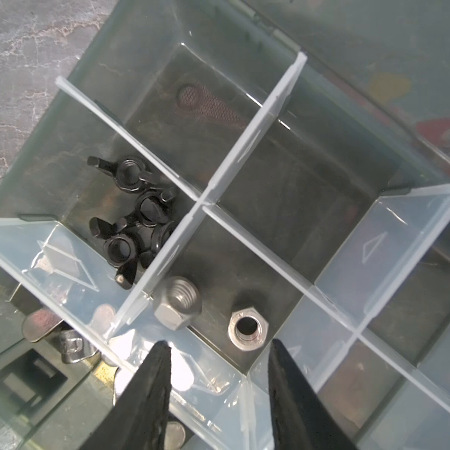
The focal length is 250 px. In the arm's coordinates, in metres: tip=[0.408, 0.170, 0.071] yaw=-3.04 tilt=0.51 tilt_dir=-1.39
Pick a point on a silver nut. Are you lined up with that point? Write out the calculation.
Silver nut: at (246, 325)
Where the gripper would land: (225, 313)
Error right in the picture ≈ 0.013 m
Error up in the picture ≈ -0.005 m
Picture right, in the arm's axes = (cos(yaw), sin(yaw)) = (cos(-3.04), sin(-3.04)) = (-0.995, -0.101)
Picture up, in the arm's axes = (-sin(yaw), cos(yaw)) = (0.101, -0.995)
Move = error right × picture right + error up × picture up = 0.013 × (-0.995, -0.101) + (-0.005) × (0.101, -0.995) = (-0.013, 0.004) m
New position = tip + move = (0.408, 0.170) + (-0.013, 0.004) = (0.395, 0.174) m
Length of the move = √((-0.013)² + 0.004²) = 0.014 m
Lined up (within 0.02 m)? 0.014 < 0.02, so yes
